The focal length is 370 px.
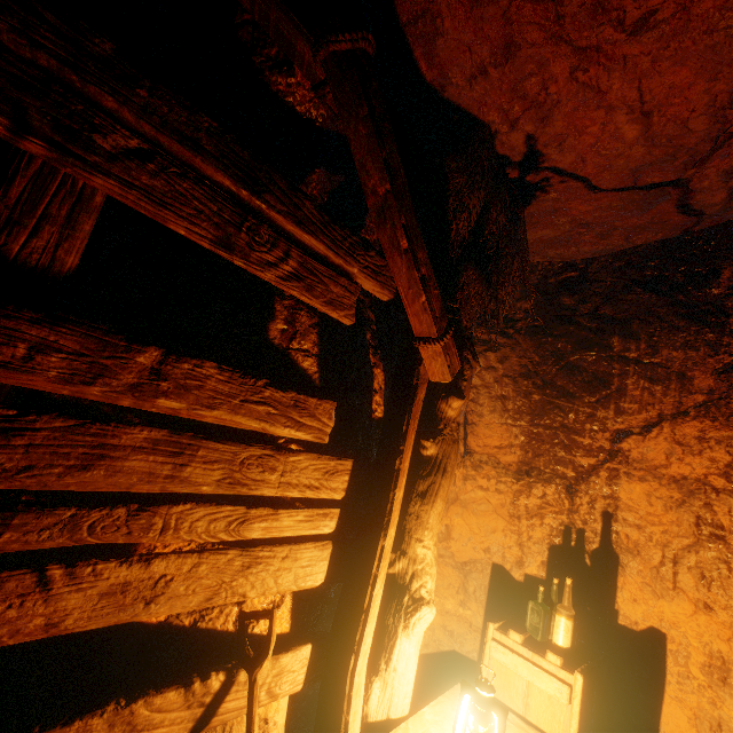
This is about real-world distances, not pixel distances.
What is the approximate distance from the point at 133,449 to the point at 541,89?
9.66 feet

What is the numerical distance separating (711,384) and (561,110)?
2.39 meters

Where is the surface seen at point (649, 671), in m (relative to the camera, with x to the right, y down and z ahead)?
(2.15, 2.32, 2.78)

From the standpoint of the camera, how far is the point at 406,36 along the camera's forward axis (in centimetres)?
221

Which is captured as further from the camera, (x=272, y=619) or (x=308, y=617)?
(x=308, y=617)

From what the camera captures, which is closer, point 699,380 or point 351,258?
point 351,258

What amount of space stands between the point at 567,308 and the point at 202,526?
3.90 m

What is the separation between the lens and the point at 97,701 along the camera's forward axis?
1591mm

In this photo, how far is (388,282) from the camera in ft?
7.89

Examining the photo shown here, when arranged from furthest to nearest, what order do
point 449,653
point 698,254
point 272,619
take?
point 449,653 → point 698,254 → point 272,619

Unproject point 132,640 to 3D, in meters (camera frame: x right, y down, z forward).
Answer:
(-1.10, 1.28, 1.72)

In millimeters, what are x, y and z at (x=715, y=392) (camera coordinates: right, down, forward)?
(2732, 202, 2871)

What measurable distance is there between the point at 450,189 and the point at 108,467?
7.92 ft

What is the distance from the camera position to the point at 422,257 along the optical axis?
208 centimetres

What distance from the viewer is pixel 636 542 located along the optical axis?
10.0ft

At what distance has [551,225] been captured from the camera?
3525 mm

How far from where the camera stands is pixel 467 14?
6.64 ft

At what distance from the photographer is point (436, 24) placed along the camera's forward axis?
2109mm

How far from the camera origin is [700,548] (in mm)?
2646

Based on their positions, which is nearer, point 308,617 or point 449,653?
point 308,617

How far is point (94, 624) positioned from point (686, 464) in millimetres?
3799

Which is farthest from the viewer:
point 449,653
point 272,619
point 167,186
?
point 449,653

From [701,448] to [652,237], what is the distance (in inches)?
76.7
